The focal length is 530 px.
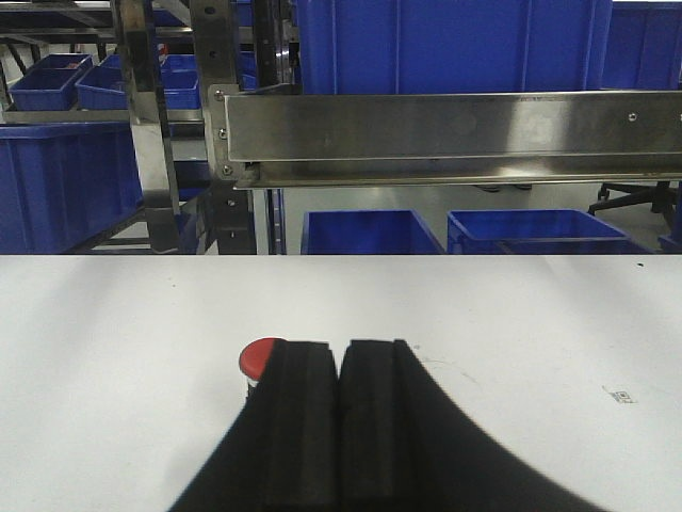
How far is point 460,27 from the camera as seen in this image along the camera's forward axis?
54.6cm

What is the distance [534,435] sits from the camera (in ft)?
1.157

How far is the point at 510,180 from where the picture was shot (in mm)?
605

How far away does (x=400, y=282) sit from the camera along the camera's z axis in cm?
54.1

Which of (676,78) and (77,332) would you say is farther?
(676,78)

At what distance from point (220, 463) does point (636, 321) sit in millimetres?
493

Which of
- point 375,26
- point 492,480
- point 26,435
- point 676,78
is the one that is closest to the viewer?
point 492,480

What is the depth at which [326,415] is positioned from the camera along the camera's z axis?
0.286 ft

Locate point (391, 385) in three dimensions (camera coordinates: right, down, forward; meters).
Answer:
(0.009, 0.026, 0.096)

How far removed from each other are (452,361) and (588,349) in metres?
0.116

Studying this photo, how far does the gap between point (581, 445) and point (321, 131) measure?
0.379 meters

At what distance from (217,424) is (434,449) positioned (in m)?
0.321

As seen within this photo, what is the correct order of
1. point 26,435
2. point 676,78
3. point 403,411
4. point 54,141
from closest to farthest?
point 403,411, point 26,435, point 54,141, point 676,78

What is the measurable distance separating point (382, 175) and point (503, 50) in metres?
0.181

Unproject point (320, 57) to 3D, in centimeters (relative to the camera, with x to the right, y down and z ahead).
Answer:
(-2.0, -19.2, 55.6)

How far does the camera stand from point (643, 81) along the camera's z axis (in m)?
1.008

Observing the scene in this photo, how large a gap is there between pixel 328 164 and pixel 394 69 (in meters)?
0.125

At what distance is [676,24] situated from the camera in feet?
3.163

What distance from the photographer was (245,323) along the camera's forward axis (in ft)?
1.562

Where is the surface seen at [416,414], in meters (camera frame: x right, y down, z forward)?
(0.012, 0.028, 0.084)

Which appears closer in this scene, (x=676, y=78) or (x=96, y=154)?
(x=96, y=154)

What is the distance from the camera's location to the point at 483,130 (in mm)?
572

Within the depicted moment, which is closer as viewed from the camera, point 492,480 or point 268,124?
point 492,480
